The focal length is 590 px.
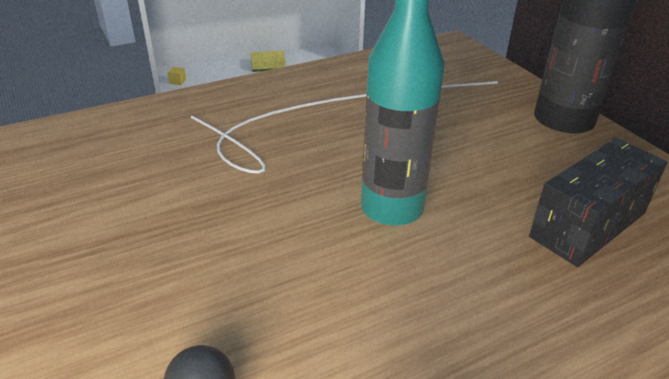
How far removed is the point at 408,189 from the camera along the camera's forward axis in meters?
0.64

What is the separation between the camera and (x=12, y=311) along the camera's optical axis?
0.56m

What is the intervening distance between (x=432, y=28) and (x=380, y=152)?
13.6cm

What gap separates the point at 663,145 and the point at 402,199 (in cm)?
57.0

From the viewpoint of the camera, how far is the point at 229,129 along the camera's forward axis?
0.82 metres

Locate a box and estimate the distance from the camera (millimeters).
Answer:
(596, 200), 592 millimeters

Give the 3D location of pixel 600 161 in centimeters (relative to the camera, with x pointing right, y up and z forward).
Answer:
(29.3, 3.1, 64.6)

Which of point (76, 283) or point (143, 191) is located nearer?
point (76, 283)

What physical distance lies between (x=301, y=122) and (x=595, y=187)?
408 mm

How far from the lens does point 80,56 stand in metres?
2.37

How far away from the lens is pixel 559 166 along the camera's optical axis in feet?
2.53

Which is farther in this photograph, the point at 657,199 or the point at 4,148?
the point at 4,148

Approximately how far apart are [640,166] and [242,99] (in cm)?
55.0

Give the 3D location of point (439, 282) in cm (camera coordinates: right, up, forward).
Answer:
(10.7, -9.5, 60.3)

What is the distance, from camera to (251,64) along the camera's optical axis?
169.3 cm

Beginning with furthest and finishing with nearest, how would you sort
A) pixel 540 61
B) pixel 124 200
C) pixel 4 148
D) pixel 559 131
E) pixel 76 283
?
pixel 540 61 > pixel 559 131 > pixel 4 148 > pixel 124 200 > pixel 76 283

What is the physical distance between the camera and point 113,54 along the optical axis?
2.39 metres

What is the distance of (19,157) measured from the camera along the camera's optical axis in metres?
0.77
